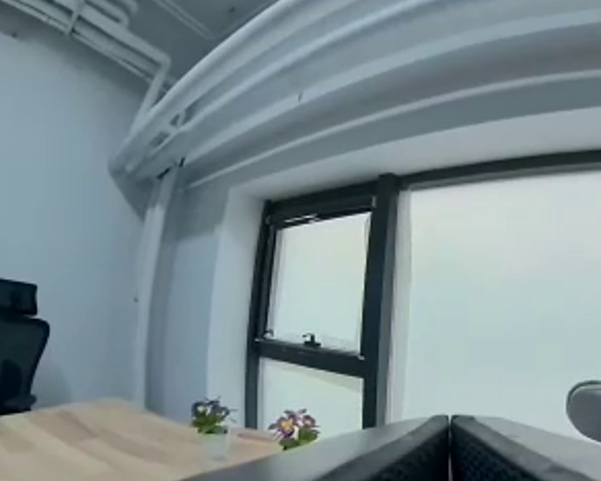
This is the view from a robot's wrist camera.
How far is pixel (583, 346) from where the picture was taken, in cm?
71.2
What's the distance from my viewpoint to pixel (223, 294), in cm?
190.4
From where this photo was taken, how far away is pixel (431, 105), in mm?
1055
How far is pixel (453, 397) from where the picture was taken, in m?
1.043
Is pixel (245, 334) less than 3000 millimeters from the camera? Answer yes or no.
yes
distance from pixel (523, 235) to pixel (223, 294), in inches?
63.8
